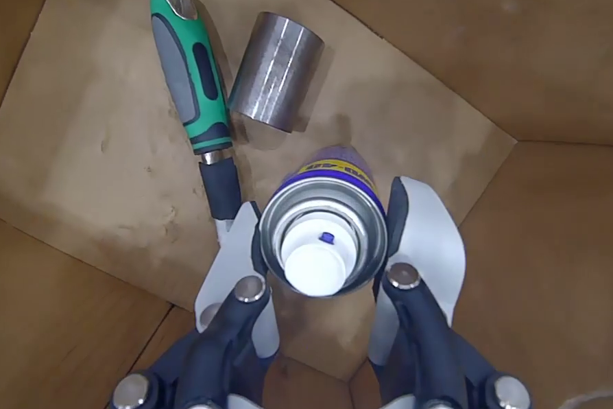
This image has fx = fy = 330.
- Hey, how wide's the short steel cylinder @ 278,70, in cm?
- 3.9 centimeters
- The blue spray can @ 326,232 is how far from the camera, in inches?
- 3.8 inches
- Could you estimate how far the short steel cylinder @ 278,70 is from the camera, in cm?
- 18.1 centimeters
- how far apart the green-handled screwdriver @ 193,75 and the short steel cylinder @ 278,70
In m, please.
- 0.046 meters
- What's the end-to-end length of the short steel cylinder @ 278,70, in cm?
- 5.7 centimeters
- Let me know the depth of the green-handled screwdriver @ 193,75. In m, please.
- 0.180 meters
